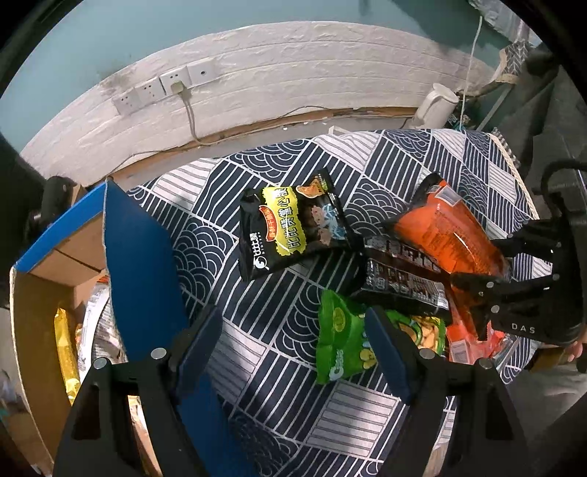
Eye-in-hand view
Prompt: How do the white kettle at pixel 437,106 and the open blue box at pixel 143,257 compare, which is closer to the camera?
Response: the open blue box

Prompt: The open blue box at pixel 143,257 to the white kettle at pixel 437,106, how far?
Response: roughly 95.2 cm

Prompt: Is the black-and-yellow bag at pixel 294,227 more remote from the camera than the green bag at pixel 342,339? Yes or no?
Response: yes

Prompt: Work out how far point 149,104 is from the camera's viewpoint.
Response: roughly 49.1 cm

